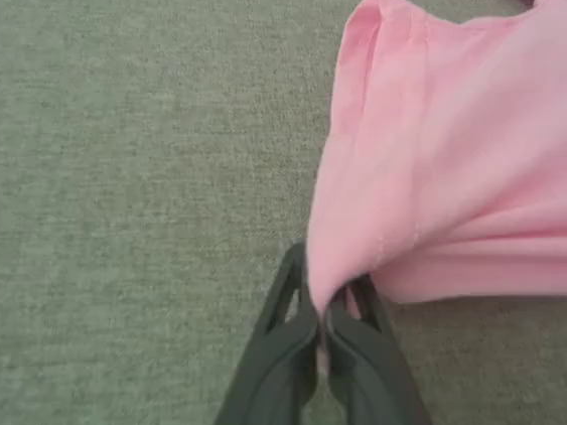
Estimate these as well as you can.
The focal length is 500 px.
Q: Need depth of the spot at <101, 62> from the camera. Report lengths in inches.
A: 7.4 inches
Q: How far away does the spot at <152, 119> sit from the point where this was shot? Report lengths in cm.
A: 16.9 centimetres
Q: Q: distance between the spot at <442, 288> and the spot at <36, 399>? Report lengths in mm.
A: 100 millimetres
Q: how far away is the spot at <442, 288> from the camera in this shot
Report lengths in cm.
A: 12.7 centimetres
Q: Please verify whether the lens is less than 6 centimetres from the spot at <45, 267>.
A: no
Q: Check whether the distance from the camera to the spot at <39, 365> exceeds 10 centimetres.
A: yes
